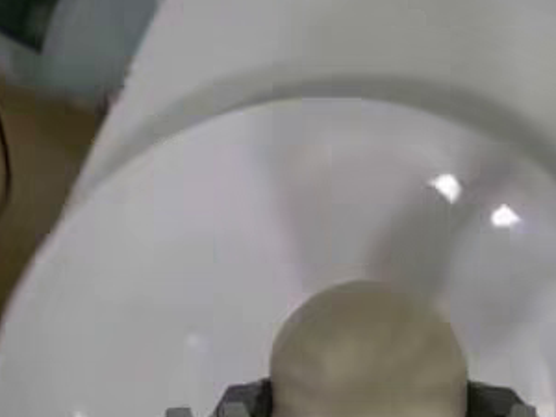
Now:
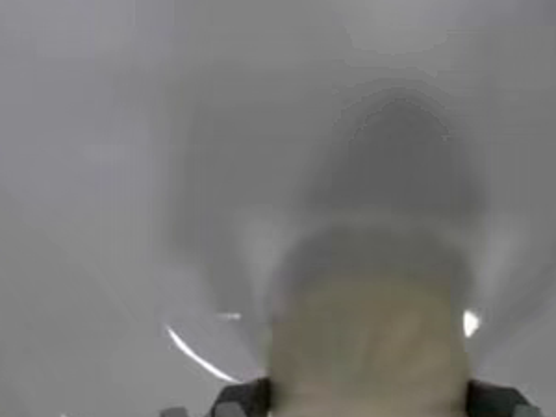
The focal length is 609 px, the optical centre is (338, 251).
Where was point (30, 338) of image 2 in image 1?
out of view
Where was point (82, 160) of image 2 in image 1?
[146, 369]
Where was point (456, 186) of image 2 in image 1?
out of view
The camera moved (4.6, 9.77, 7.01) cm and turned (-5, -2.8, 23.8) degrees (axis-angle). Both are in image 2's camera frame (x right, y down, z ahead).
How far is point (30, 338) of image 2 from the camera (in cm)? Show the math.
In image 1: out of view, so can't triangulate
Depth by eye ≈ 23.4 cm
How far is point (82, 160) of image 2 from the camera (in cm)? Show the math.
In image 1: (146, 369)
Lens distortion: small
Without the rotation = (146, 369) rotated by (5, 2.8, -23.8) degrees = (232, 374)
Parallax in y = 374 - 160 = 214 px
Pixels from centre = 374 - 251 = 123 px
Depth = (focal length · move down - pixels from centre · move ahead) / parallax = (609 · 9.77 - 123 · 7.01) / 214 = (5949.93 - 862.23) / 214 = 5087.7 / 214 = 23.8 cm
